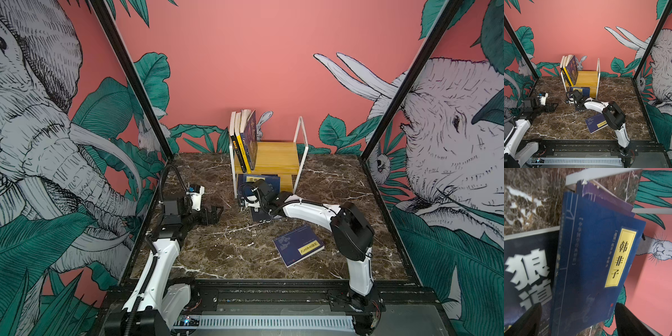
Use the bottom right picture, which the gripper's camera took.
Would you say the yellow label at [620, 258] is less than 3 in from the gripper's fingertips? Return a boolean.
false
